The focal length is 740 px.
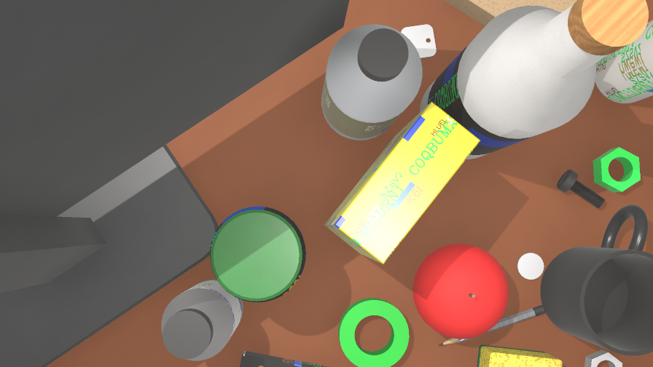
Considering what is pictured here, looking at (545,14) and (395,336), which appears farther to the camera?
(395,336)

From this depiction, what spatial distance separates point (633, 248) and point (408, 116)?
205mm

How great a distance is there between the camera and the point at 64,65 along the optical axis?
0.940 feet

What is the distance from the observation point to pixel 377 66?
44.7cm

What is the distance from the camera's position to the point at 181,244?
603 millimetres

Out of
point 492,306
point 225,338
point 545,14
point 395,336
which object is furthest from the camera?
point 395,336

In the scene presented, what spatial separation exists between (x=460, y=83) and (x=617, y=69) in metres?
0.187

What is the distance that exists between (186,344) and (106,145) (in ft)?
0.436

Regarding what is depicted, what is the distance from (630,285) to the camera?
614 mm

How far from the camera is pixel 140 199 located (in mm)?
604

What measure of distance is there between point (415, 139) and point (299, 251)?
0.104 m

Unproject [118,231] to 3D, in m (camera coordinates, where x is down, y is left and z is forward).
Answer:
(0.039, 0.169, 0.602)

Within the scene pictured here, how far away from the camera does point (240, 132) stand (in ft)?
2.035

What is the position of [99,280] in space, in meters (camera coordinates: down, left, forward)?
(0.078, 0.183, 0.599)

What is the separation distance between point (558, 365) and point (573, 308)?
0.060m

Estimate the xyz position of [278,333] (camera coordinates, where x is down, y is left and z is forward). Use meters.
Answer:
(0.124, 0.040, 0.612)

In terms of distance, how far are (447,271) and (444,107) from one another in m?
0.124

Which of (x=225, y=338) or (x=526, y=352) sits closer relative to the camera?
(x=225, y=338)

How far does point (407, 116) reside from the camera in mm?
626

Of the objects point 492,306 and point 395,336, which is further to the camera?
point 395,336

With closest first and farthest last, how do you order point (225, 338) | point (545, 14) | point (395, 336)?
point (545, 14), point (225, 338), point (395, 336)

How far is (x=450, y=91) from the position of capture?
19.69 inches

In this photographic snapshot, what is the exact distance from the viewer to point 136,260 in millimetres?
601
